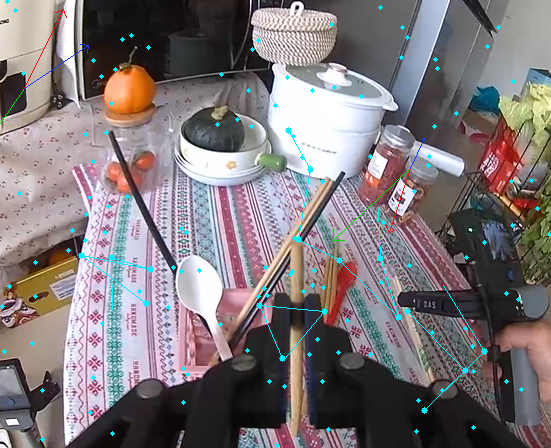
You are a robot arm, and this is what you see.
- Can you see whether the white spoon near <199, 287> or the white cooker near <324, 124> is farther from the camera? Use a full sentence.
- Between the white spoon near <199, 287> and the white cooker near <324, 124>, the more distant from the lens is the white cooker.
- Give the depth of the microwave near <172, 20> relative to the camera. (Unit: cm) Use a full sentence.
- Along the camera's viewing axis, the microwave near <172, 20> is 44.2 cm out.
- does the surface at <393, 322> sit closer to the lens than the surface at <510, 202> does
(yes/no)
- yes
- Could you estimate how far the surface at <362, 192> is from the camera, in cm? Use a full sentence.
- The z-distance from the camera to the surface at <362, 192> is 54.3 cm.
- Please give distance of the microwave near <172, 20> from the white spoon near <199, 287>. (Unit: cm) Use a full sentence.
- The segment joining the microwave near <172, 20> and the white spoon near <199, 287> has a length of 49.2 cm.
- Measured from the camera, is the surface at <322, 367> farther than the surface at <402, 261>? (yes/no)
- no
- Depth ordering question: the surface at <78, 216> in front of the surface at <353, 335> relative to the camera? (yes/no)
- no
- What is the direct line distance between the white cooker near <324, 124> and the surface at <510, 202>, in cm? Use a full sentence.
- The straight-line distance between the white cooker near <324, 124> and the surface at <510, 202> is 39.5 cm.
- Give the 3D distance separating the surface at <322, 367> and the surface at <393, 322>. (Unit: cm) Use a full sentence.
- The estimated distance from the surface at <393, 322> to the surface at <322, 367> is 32.7 cm.
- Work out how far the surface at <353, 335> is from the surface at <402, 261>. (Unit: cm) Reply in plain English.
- Straight-line distance, the surface at <353, 335> to the surface at <402, 261>: 17.0 cm.
